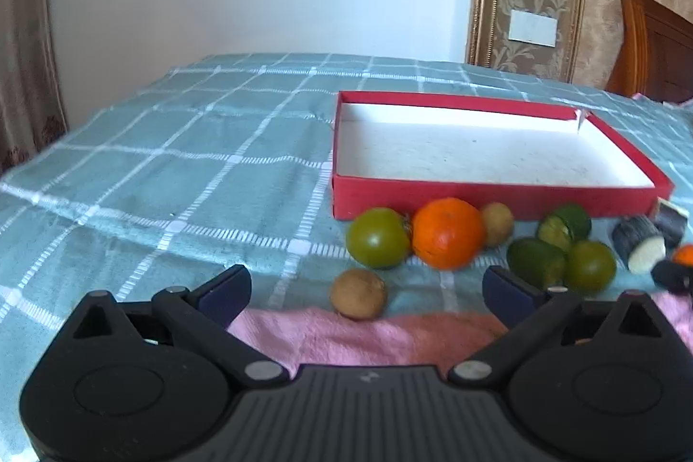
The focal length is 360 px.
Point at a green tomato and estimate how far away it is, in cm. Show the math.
Pixel: (377, 237)
Endpoints: (347, 248), (406, 230)
Span in the image = sqrt((406 - 347)**2 + (248 - 230)**2) = 62 px
True span ~ 3.4 cm
Distance = focal length * true span / span in the image = 360 * 3.4 / 62 = 19.7 cm
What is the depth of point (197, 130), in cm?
35.8
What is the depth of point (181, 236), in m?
0.210
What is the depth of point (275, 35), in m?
0.864
